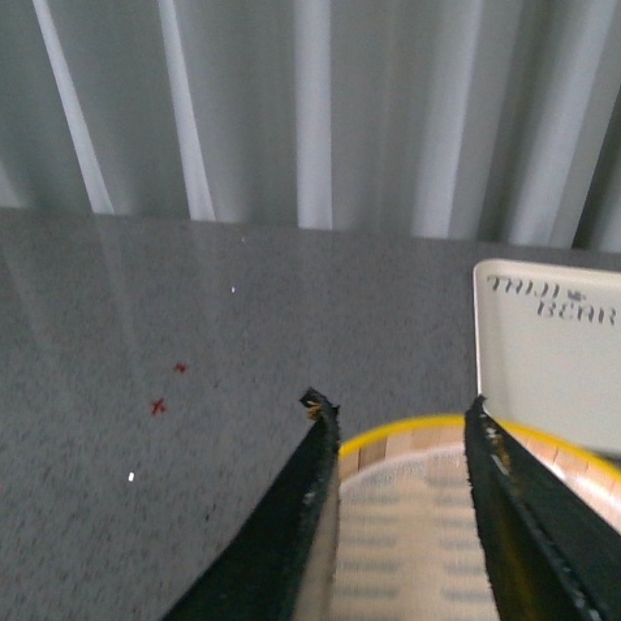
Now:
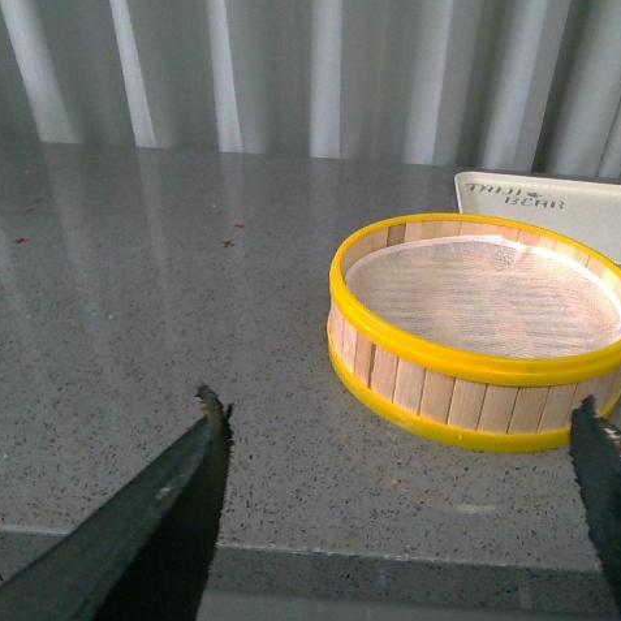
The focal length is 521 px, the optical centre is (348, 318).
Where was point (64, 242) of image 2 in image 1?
out of view
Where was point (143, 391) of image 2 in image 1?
out of view
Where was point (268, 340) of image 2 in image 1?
out of view
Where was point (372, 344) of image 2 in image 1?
out of view
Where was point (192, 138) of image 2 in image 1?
[156, 204]
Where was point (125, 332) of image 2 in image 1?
out of view
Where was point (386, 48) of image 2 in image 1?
[389, 101]
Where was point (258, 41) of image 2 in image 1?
[228, 93]
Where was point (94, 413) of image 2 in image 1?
out of view
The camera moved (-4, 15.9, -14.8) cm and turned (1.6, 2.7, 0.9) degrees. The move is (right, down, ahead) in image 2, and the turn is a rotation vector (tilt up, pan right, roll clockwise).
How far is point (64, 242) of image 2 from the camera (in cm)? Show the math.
In image 1: out of view, so can't triangulate
Depth ≈ 52.1 cm
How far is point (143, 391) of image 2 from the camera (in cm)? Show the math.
In image 1: out of view, so can't triangulate
Depth ≈ 34.1 cm
